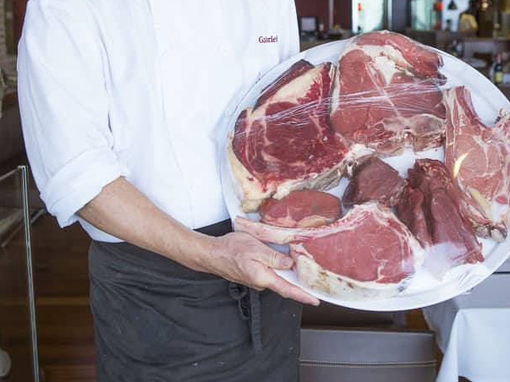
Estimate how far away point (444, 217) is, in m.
1.175
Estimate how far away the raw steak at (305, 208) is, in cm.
120.8
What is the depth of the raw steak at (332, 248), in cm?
117.0
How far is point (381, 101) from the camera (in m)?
1.246
